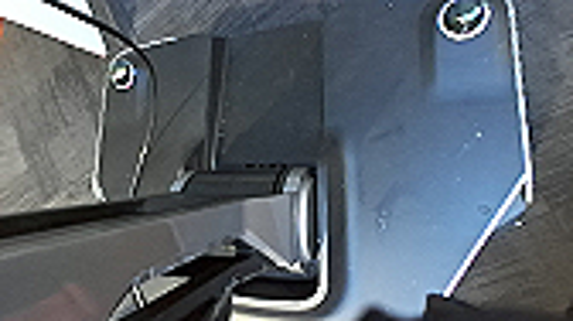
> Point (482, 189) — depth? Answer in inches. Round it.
About 13 inches
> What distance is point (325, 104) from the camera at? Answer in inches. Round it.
About 16 inches
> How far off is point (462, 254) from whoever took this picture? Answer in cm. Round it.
About 34 centimetres
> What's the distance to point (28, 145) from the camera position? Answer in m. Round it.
About 0.99 metres
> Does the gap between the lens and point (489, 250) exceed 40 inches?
No
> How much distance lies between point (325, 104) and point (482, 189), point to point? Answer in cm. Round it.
About 22 centimetres
